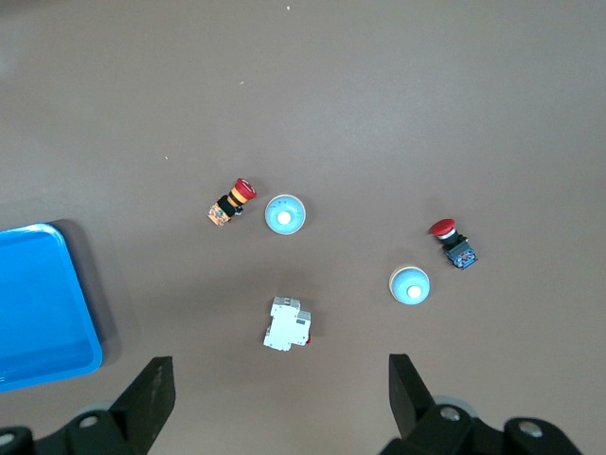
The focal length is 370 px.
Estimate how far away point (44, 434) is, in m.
0.67
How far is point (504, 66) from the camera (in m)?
0.55
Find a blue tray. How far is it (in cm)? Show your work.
Position in the image: (49, 341)
Endpoints: (21, 228), (52, 380)
Size in the image = √((52 - 21)² + (380 - 228)²) = 155 px
Actual size ≈ 26.4 cm
Depth = focal length · actual size / size in the image = 370 · 26.4 / 155 = 63.0 cm
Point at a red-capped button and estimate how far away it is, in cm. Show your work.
Position in the image: (445, 227)
Endpoints: (432, 233), (454, 222)
Size in the image = √((454 - 432)² + (233 - 222)²) = 25 px
Actual size ≈ 3.6 cm
Depth = focal length · actual size / size in the image = 370 · 3.6 / 25 = 53.3 cm
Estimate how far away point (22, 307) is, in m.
0.62
